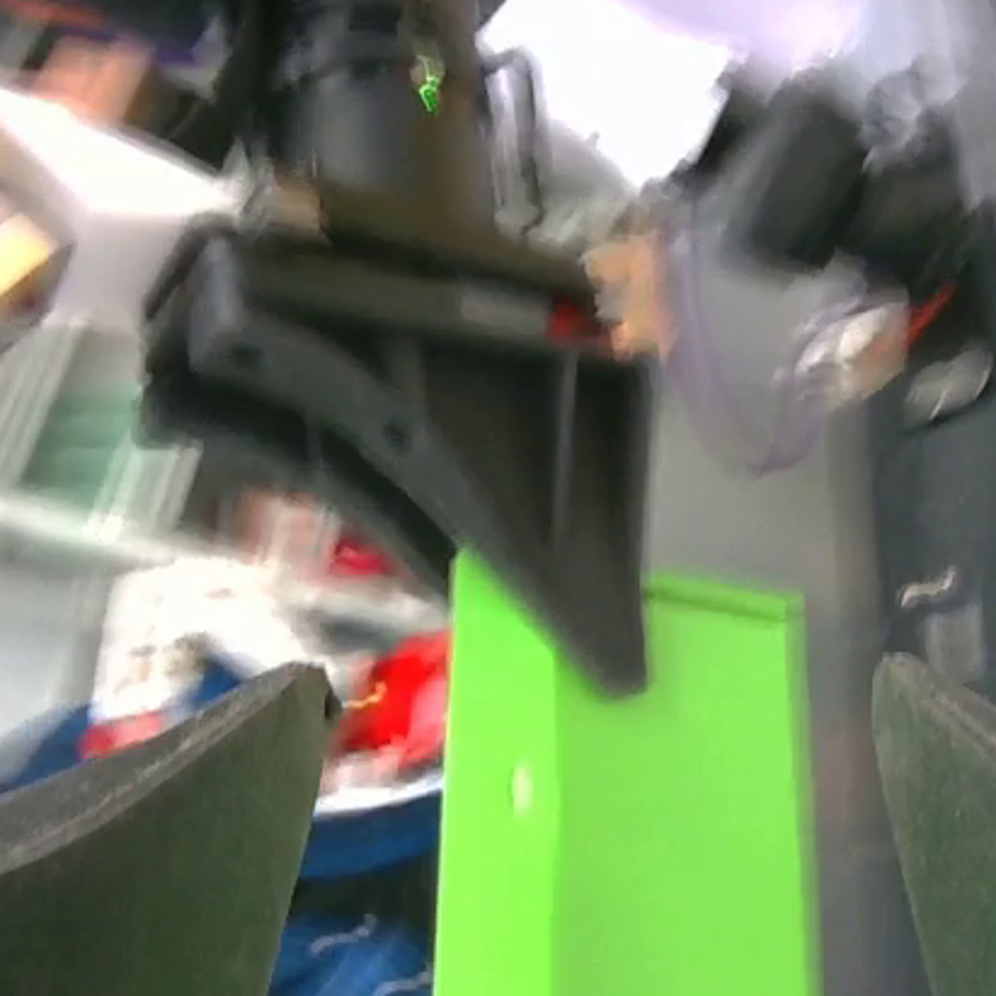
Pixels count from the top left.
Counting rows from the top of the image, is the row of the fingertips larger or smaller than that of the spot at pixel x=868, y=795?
smaller
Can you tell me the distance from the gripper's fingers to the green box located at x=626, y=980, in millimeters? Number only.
105
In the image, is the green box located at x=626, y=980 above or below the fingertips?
below
